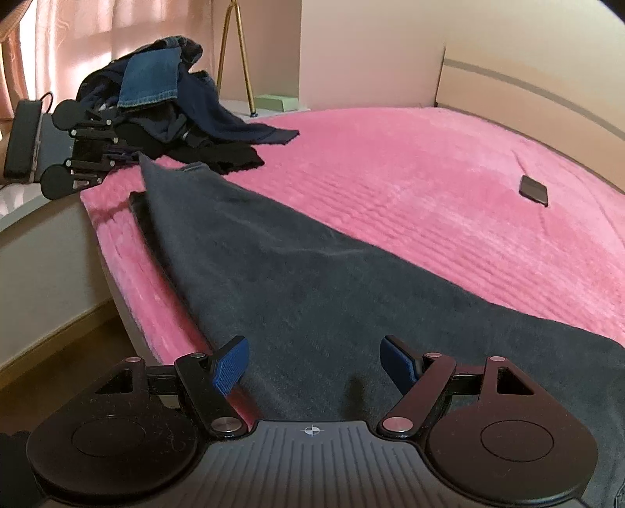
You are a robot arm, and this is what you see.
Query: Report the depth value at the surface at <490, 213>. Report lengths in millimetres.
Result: 384 millimetres
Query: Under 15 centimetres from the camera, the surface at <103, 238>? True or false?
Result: false
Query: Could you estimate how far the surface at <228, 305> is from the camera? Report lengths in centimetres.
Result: 22 centimetres
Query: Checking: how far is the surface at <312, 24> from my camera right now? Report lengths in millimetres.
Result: 755 millimetres
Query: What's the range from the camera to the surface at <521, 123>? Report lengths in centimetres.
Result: 113 centimetres
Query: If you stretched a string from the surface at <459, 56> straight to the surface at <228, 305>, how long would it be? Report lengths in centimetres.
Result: 193 centimetres
